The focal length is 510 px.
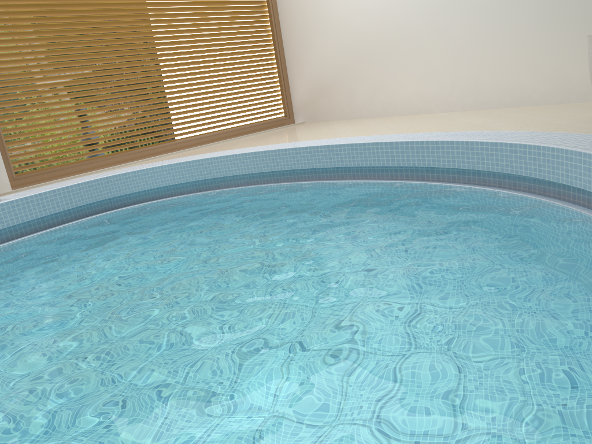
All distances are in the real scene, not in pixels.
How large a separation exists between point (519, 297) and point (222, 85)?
6.24 meters

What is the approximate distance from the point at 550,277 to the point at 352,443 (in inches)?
47.4

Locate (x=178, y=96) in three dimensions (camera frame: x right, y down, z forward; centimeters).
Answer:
(-158, -170, 693)

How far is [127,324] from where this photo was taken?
2.26 metres

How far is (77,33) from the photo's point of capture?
19.7 feet

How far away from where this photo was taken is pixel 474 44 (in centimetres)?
578

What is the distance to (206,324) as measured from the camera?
2135 millimetres

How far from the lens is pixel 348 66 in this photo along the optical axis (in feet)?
23.3

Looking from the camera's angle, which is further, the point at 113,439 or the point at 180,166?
the point at 180,166

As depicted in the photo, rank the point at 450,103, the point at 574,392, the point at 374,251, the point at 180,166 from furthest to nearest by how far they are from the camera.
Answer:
the point at 450,103 → the point at 180,166 → the point at 374,251 → the point at 574,392

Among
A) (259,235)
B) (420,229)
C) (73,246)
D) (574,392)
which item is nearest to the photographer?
(574,392)

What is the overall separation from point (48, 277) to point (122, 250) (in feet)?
1.62

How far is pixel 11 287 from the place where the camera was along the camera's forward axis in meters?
3.03

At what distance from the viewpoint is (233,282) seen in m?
2.54

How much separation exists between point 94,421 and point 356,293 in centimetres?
112

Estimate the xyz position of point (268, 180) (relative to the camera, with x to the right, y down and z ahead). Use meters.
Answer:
(-0.27, -0.41, 4.96)

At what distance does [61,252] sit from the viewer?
143 inches

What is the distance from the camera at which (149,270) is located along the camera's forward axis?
116 inches

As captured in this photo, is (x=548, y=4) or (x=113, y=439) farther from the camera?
(x=548, y=4)

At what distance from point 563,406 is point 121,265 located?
2.51 meters

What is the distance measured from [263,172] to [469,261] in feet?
9.51

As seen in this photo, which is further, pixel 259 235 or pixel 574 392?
pixel 259 235

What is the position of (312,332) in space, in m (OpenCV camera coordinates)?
(0.06, 0.41, 1.92)
